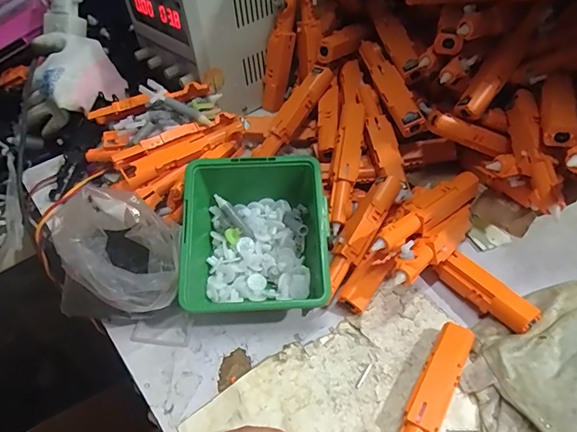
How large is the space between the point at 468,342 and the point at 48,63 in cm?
47.5

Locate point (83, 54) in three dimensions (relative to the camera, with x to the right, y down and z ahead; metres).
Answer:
(-0.214, -0.169, 0.457)

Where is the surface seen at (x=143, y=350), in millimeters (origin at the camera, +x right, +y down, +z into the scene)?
(-109, 102, 330)

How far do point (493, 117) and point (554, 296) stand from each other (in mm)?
154

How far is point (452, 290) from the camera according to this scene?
0.355 m

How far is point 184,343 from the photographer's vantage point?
333 millimetres

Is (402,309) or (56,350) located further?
(56,350)

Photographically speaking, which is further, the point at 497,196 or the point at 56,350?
the point at 56,350

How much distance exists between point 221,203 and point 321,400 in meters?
0.176

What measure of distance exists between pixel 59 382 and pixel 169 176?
84.2cm

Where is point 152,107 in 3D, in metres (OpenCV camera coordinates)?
(-0.127, -0.102, 0.410)

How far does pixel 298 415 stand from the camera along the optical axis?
0.982 ft

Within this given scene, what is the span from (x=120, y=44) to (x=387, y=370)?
489 millimetres

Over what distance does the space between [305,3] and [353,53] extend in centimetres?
7.2

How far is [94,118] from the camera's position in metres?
0.425

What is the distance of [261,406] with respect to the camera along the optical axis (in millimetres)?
303

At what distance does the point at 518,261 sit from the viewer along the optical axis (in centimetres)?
37.3

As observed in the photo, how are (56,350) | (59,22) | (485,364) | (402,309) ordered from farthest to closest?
(56,350), (59,22), (402,309), (485,364)

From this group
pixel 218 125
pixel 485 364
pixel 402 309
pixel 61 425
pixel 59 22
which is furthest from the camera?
pixel 61 425

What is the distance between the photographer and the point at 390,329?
1.109ft

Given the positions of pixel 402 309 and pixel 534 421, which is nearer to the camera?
pixel 534 421

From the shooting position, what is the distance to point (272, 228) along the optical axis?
37.0 cm

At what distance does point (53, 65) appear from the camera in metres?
0.452
